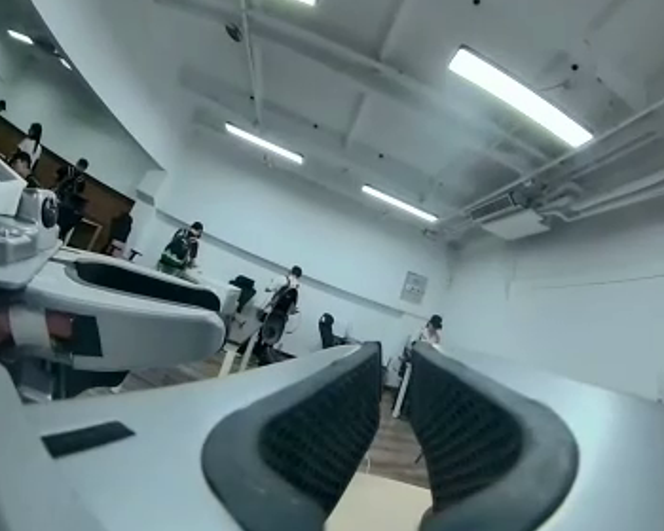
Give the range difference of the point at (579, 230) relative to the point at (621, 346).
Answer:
80 centimetres
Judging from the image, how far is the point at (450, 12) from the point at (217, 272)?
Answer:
481 centimetres
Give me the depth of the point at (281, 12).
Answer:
225 centimetres
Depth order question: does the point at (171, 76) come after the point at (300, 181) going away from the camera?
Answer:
no
